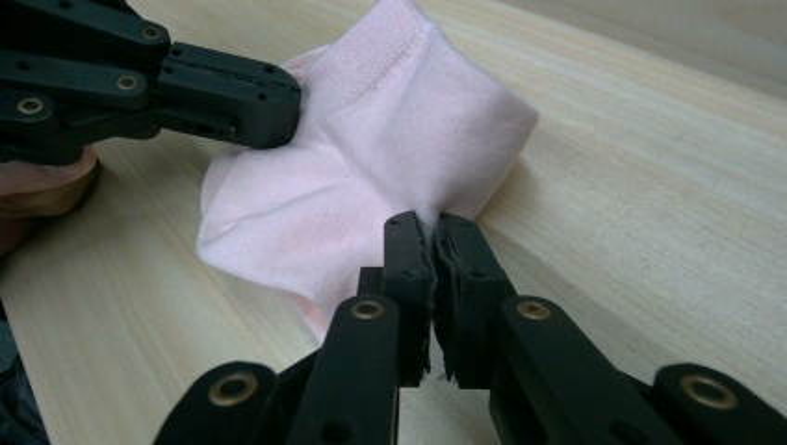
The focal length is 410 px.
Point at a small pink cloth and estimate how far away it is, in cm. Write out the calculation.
Position in the image: (409, 143)
Edges: (257, 281), (457, 52)
Size in the image = sqrt((457 - 257)^2 + (281 - 52)^2) = 304 px
True size ≈ 6.9 cm
Depth = focal length * true size / size in the image = 410 * 6.9 / 304 = 9.3 cm
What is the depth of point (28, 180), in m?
0.126
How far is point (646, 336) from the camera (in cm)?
9.4
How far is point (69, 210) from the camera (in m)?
0.187
